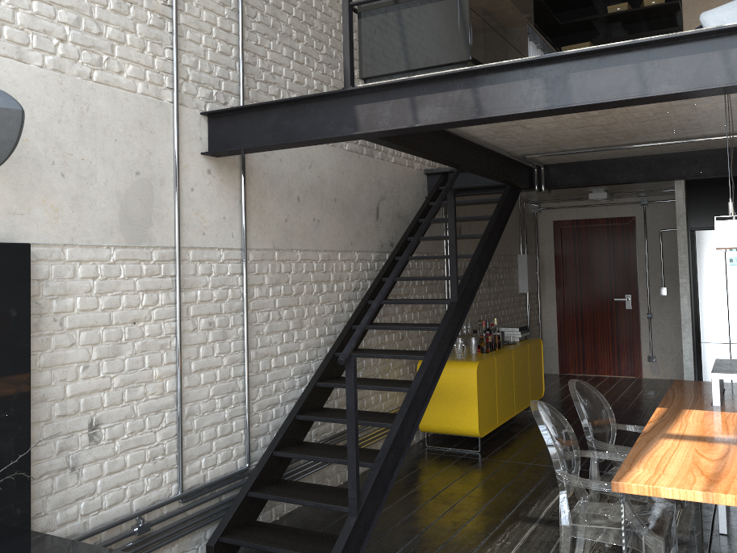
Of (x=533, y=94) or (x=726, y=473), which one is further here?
(x=533, y=94)

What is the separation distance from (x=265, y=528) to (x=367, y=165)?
3004 mm

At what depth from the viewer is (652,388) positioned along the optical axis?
908 centimetres

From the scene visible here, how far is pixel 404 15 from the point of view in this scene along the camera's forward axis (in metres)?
3.50

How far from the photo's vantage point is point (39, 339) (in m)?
3.10

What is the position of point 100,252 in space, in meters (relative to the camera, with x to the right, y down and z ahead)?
(-1.28, -0.12, 3.39)

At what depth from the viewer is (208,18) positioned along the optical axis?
4.09 metres

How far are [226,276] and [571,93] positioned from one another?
221cm

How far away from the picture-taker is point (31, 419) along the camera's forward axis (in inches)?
121

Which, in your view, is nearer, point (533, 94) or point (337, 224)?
point (533, 94)

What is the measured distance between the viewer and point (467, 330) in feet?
23.3

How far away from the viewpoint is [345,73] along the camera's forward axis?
3591 millimetres

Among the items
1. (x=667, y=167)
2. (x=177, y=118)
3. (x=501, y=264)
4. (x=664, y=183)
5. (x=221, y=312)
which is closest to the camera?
(x=177, y=118)

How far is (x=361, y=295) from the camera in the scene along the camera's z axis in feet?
18.7

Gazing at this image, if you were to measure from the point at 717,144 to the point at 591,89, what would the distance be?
9.97 ft

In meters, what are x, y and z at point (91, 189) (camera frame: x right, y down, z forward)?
(-1.31, -0.41, 3.34)

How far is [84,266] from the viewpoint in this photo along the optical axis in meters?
3.31

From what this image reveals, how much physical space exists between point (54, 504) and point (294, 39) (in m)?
3.27

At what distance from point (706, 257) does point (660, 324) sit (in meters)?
3.18

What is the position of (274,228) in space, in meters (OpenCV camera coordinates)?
(-0.61, -0.32, 4.65)

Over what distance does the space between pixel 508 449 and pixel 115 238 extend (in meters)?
4.09

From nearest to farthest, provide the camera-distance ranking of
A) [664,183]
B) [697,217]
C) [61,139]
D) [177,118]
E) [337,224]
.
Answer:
[61,139], [177,118], [337,224], [697,217], [664,183]

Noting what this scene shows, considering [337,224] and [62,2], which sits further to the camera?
[337,224]
